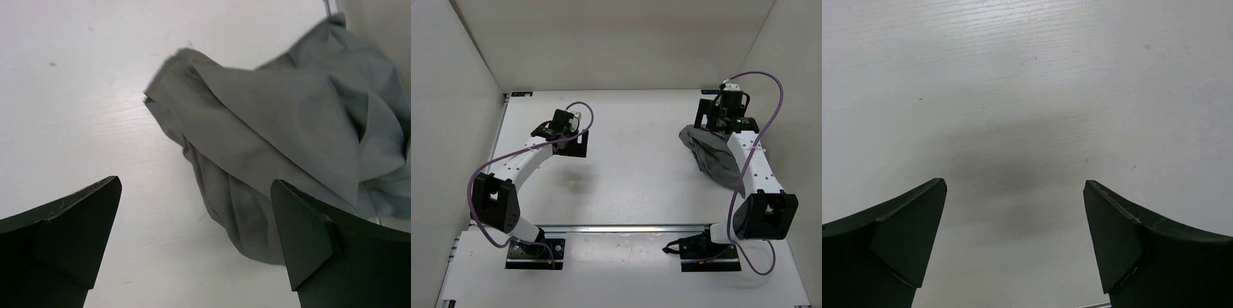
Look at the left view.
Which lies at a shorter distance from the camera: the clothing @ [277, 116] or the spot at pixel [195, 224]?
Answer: Closer: the clothing @ [277, 116]
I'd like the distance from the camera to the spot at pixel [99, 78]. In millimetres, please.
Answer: Roughly 352 mm.
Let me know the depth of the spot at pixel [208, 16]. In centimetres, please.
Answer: Around 34.7 cm.
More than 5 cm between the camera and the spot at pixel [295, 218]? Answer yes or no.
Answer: Yes
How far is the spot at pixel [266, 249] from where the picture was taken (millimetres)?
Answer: Depth: 308 mm.
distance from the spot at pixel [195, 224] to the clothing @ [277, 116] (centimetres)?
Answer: Close to 18.4 cm.
